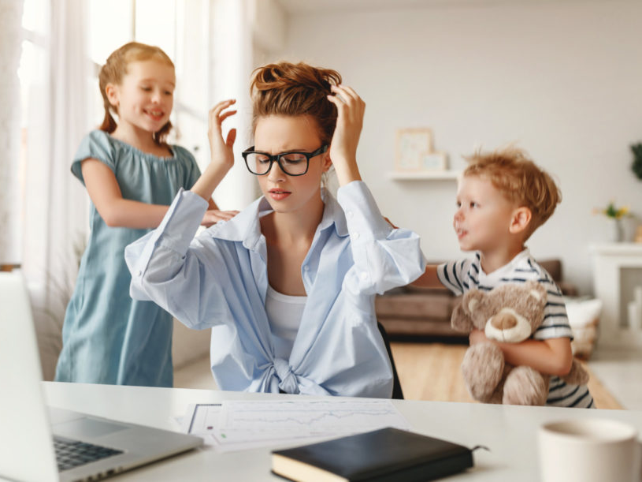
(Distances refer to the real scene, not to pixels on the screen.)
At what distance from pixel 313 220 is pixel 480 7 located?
18.9ft

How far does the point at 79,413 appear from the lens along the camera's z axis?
916 mm

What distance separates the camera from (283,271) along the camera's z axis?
4.54 feet

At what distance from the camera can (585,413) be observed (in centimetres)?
97

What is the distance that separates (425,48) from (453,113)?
72 centimetres

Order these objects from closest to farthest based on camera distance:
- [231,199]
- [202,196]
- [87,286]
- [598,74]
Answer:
[202,196] < [87,286] < [231,199] < [598,74]

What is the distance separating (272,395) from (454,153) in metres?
5.75

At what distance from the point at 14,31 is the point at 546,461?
3175 millimetres

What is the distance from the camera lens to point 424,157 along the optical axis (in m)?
6.54

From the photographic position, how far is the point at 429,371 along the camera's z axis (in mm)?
4429

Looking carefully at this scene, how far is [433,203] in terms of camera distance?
6575mm

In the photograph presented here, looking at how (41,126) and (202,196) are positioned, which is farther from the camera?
(41,126)

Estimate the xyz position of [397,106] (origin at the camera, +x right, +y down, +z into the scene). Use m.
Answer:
(0.77, -1.36, 6.63)

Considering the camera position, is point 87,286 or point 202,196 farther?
point 87,286

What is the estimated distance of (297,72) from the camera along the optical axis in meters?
1.35

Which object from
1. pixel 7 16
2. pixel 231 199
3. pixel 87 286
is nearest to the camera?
pixel 87 286

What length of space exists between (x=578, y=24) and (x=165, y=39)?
13.0 ft

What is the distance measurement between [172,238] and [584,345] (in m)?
4.45

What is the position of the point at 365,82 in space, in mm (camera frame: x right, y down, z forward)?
(457, -1618, 6704)

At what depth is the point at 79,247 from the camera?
3138 mm

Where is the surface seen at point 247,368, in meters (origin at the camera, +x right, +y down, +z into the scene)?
(-0.15, 0.25, 1.29)

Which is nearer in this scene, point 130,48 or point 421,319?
point 130,48

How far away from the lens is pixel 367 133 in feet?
21.9
